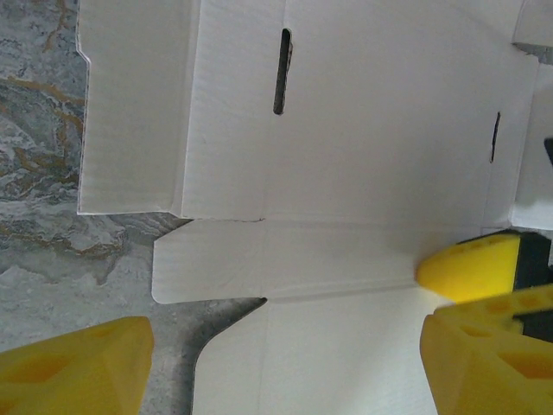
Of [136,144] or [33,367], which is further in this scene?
[136,144]

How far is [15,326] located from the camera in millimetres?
118

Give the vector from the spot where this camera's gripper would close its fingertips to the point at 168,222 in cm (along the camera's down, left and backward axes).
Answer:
(-2.9, 4.9, -5.0)

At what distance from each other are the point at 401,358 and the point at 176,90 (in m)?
0.215

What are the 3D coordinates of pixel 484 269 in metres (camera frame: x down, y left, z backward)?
(0.038, -0.127, -0.209)

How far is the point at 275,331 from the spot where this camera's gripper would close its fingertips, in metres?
0.086

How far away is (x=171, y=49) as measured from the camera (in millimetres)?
138

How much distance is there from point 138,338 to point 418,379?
8.85 inches

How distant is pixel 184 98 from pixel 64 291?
8.8cm

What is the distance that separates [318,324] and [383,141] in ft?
0.375

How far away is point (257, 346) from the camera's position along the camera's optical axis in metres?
0.170

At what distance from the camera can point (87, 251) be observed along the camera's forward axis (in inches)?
5.04

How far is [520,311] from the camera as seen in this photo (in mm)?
139

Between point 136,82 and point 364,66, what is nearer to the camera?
point 136,82

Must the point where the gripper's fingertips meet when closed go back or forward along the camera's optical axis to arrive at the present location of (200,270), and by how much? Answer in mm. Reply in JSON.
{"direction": "forward", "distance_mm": 58}

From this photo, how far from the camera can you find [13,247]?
0.381 ft

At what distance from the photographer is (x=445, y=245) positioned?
0.806ft

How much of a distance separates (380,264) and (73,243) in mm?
166

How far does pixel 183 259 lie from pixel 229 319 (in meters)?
0.038

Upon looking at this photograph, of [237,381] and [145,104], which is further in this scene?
[237,381]

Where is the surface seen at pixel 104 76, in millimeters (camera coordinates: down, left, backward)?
(-49, 66, -126)

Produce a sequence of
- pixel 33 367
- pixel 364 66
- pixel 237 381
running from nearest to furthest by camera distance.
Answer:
1. pixel 33 367
2. pixel 237 381
3. pixel 364 66

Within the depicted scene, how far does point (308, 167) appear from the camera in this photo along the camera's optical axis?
0.178 meters

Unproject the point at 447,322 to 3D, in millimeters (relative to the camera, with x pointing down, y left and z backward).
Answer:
(28, -41, -82)

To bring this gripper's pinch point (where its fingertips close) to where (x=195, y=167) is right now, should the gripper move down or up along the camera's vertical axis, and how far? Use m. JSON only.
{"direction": "up", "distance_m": 0.053}

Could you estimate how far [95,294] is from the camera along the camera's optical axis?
0.427ft

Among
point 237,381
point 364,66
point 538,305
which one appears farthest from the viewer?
point 364,66
